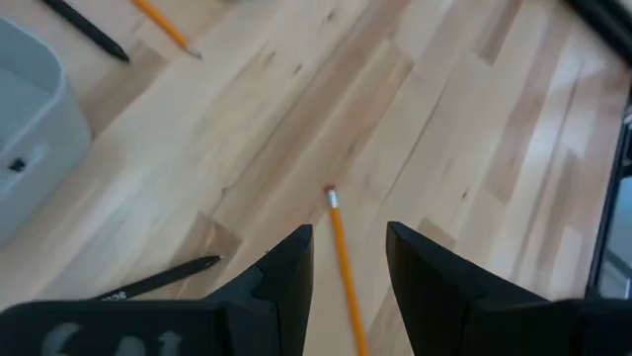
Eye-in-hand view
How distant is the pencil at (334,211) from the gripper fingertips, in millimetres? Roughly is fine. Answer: The pencil at (334,211) lies roughly 171mm from the fingertips.
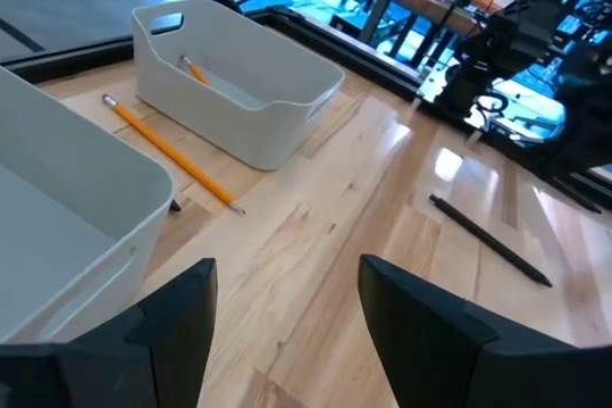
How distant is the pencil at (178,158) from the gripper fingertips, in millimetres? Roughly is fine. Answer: The pencil at (178,158) lies roughly 243mm from the fingertips.
